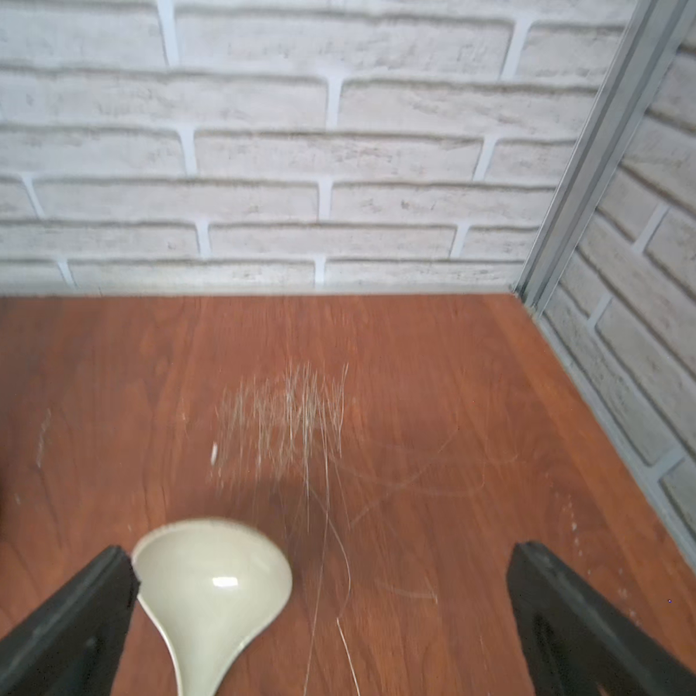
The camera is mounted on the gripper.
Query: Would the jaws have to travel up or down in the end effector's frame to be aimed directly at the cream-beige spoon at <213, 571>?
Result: down
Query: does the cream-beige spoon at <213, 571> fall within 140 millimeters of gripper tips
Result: nope
